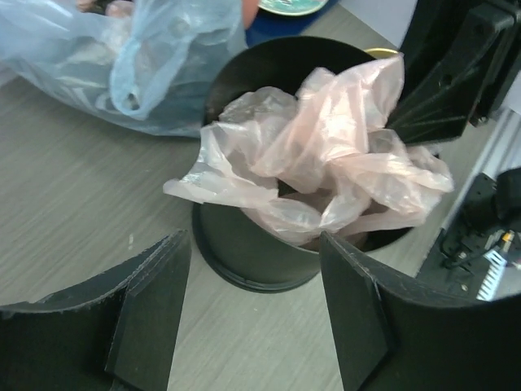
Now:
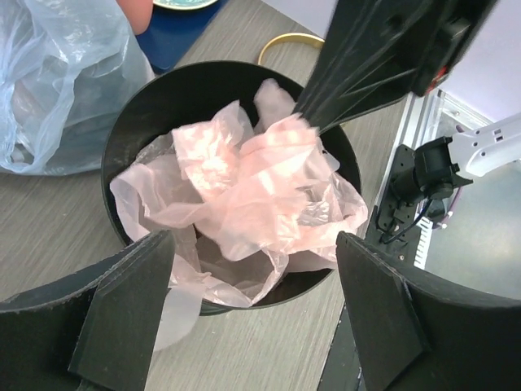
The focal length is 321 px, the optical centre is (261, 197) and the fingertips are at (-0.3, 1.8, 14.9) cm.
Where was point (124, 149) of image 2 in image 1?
[217, 98]
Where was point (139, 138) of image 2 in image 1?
[230, 91]
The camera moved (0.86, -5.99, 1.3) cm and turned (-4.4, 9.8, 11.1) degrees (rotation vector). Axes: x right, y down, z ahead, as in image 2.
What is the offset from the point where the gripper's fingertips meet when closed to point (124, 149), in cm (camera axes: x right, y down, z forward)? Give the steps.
Match in image 1: (217, 98)
Lens distortion: small
With the camera's turn undone = (217, 98) rotated by (4.4, -9.8, -11.1) degrees = (135, 82)
Disparity in y = 82 - 149 = -67 px
Pixels from centre = 82 - 197 = -115 px
Depth = (focal length * move down - pixels from centre * move ahead) / disparity = (321 * (-5.99) - (-115) * 1.3) / (-67) = (-1922.79 - (-149.5)) / (-67) = -1773.29 / (-67) = 26.5 cm
Right of the camera = (x - centre x) * depth / focal length = (124 - 261) * 26.5 / 321 = -11.3 cm
Down from the camera = (y - centre y) * depth / focal length = (149 - 197) * 26.5 / 321 = -4.0 cm
From the fingertips = (right, down, depth) - fingertips = (-11.3, -4.0, 26.5) - (-0.3, 1.8, 14.9) = (-11.0, -5.8, 11.6) cm
Between the fingers? no
